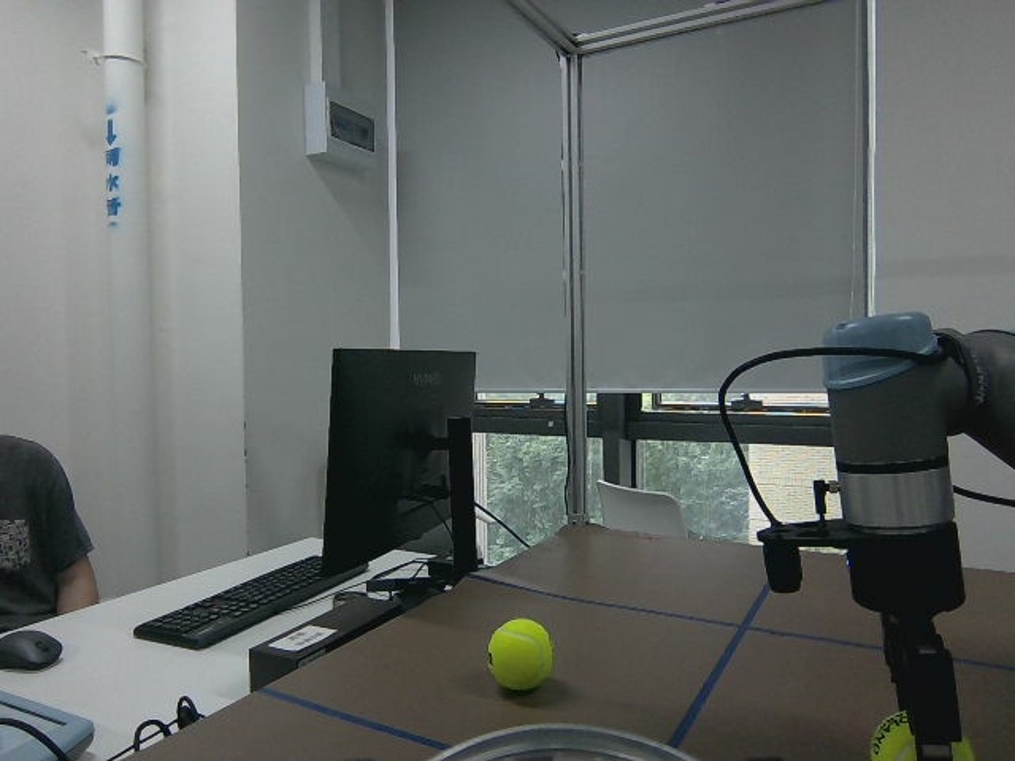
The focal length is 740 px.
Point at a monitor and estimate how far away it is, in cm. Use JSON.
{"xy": [400, 479], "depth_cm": 115.4}
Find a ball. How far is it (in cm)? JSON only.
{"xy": [519, 650], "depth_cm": 71.4}
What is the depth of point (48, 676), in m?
0.987
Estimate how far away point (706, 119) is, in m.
2.366
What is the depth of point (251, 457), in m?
2.250
